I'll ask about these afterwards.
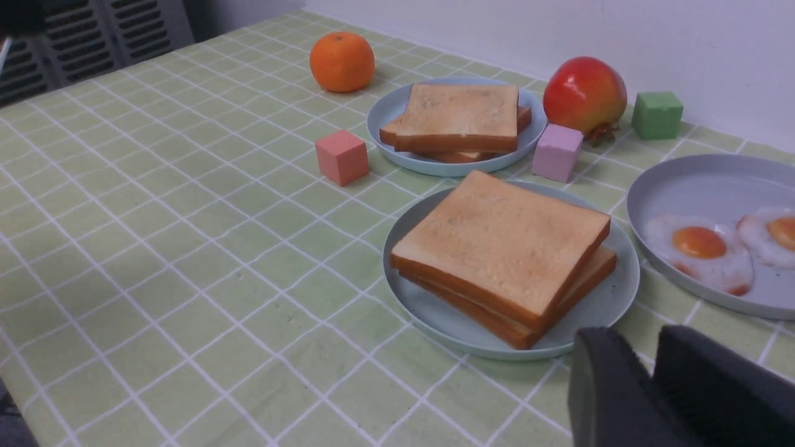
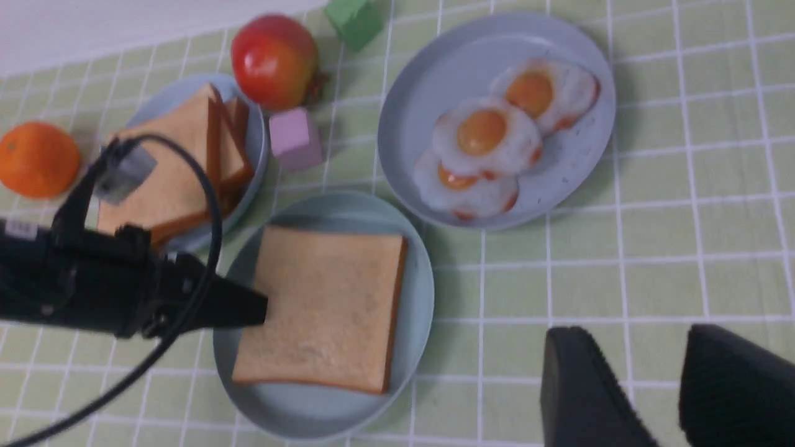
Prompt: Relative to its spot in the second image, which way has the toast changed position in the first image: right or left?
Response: right

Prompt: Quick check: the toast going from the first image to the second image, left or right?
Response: left

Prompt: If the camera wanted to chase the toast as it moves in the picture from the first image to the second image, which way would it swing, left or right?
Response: left

